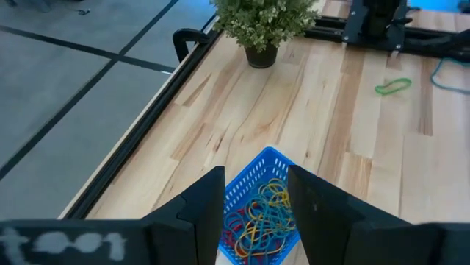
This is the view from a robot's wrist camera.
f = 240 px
State the distance between the gripper fingertips and the bin at (258, 168). 10.3 inches
